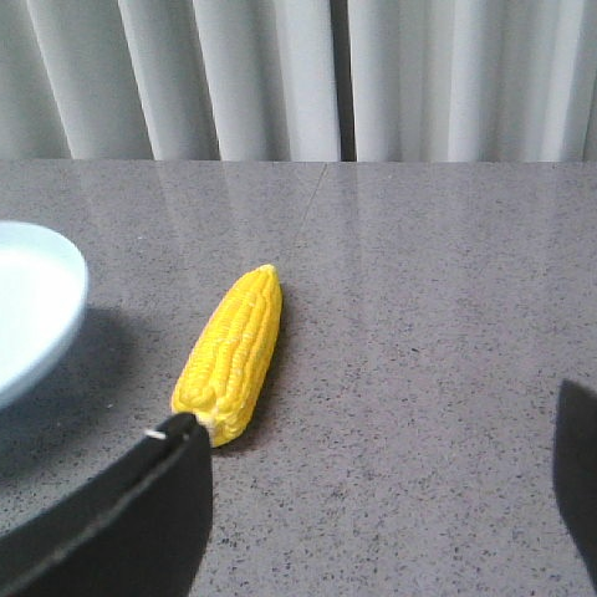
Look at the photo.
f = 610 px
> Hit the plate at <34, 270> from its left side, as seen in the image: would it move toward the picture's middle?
yes
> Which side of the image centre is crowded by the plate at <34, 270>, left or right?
left
